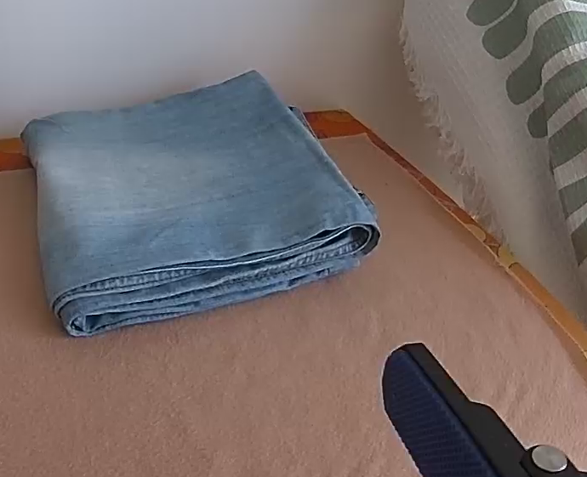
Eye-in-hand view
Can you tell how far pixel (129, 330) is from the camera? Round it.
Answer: 33 cm
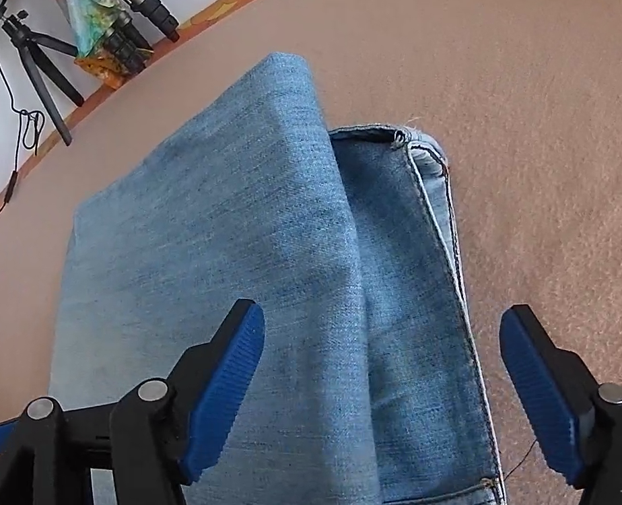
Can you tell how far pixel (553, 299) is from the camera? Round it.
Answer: 14 cm
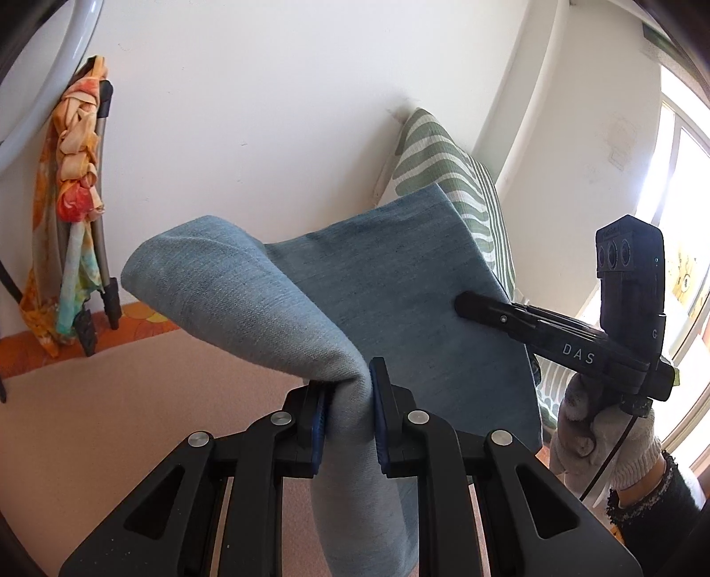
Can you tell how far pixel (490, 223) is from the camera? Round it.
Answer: 70 cm
